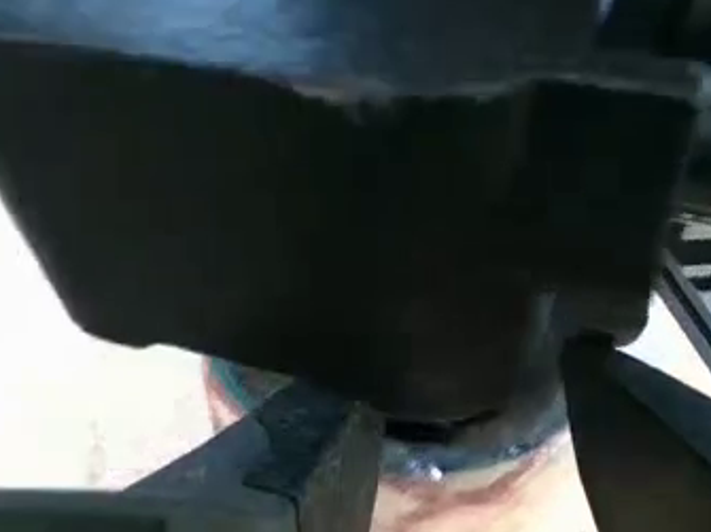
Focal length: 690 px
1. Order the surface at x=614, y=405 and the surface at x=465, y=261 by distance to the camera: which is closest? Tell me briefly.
The closer one is the surface at x=465, y=261.
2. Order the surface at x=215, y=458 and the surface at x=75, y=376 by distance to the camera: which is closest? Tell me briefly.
The closer one is the surface at x=215, y=458.
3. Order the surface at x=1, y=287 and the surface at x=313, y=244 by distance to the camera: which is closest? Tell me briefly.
The closer one is the surface at x=313, y=244.
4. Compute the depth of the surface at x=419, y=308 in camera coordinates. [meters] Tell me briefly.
Its depth is about 0.066 m.
